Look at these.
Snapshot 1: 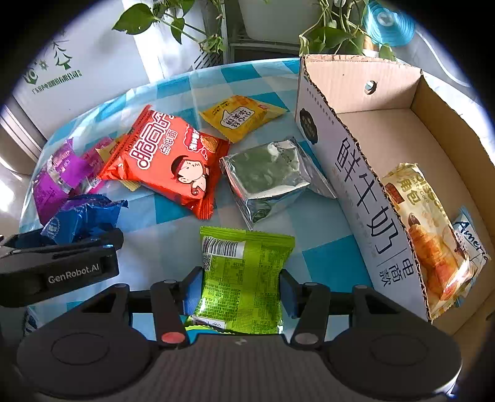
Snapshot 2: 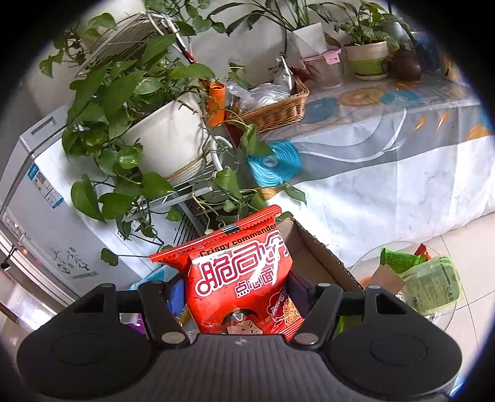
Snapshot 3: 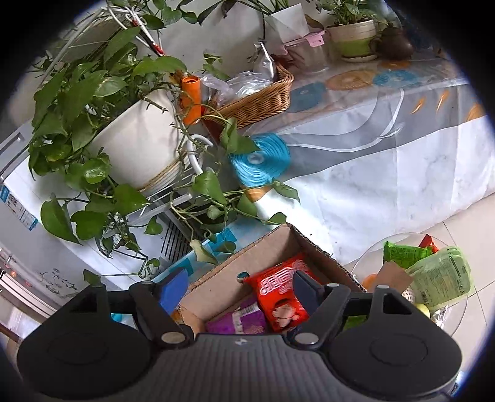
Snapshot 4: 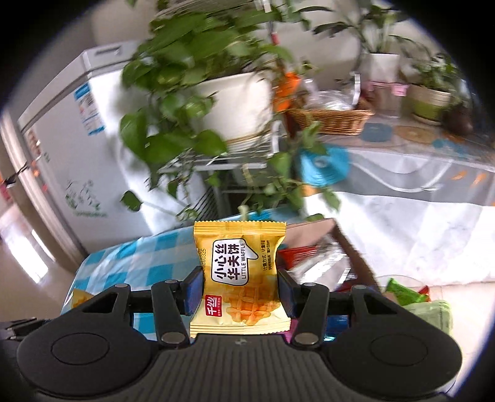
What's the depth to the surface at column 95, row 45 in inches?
approx. 29.1 inches
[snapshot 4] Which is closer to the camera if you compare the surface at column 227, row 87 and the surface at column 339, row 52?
the surface at column 227, row 87
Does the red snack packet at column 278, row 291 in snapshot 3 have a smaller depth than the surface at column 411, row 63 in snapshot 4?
yes
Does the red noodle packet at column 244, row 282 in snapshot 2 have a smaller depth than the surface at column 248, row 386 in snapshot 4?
no
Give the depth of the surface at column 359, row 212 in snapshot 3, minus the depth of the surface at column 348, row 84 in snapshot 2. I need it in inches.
-3.1 inches
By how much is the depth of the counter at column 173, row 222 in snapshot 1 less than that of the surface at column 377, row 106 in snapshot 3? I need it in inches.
4.9 inches
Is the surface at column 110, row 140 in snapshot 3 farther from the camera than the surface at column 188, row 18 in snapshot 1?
no
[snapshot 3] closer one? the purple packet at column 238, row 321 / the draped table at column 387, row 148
the purple packet
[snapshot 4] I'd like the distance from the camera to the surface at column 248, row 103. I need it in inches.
approx. 15.8 inches
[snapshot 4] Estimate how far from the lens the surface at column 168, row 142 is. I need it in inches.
approx. 14.3 inches
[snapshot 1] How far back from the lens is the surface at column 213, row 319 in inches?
approx. 4.8 inches
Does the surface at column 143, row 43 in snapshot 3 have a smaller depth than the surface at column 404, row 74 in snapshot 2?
yes
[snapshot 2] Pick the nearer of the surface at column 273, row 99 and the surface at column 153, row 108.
the surface at column 153, row 108
